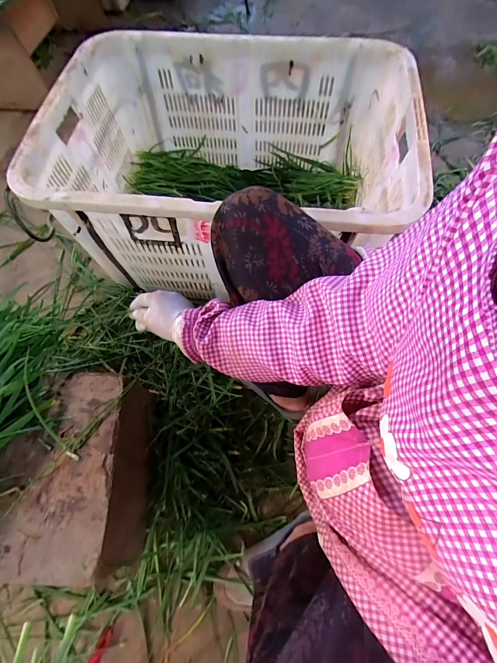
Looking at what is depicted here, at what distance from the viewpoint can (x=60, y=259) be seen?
854 millimetres

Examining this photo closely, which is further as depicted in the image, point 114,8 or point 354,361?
point 114,8

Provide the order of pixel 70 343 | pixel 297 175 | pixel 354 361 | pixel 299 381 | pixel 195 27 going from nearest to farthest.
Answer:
1. pixel 354 361
2. pixel 299 381
3. pixel 70 343
4. pixel 297 175
5. pixel 195 27

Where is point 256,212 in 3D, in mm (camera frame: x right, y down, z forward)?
(9, -143, 372)

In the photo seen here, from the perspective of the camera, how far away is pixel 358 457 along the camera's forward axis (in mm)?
304

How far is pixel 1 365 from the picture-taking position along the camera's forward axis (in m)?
0.50

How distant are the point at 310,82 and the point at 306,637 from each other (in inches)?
38.40

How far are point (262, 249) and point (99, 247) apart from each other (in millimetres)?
418

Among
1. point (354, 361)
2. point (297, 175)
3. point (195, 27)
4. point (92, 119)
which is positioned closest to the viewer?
point (354, 361)

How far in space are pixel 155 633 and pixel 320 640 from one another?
442 mm

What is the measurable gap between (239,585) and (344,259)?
57.9 centimetres

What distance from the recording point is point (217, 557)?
0.57m

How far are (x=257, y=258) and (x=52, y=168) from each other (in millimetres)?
462

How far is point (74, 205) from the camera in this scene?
47.5 centimetres

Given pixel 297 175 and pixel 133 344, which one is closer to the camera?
pixel 133 344

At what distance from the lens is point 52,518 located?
0.44m

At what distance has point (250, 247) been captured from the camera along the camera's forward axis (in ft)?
1.24

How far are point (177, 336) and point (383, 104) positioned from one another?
73.0 cm

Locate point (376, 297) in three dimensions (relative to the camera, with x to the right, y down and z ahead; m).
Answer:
(0.121, -0.032, 0.295)

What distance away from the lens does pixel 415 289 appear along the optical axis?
0.813 ft

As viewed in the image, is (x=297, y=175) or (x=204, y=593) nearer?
(x=204, y=593)

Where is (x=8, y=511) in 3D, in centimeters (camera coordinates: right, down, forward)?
(-34.9, 26.1, 44.5)

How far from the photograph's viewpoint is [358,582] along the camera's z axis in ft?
0.97
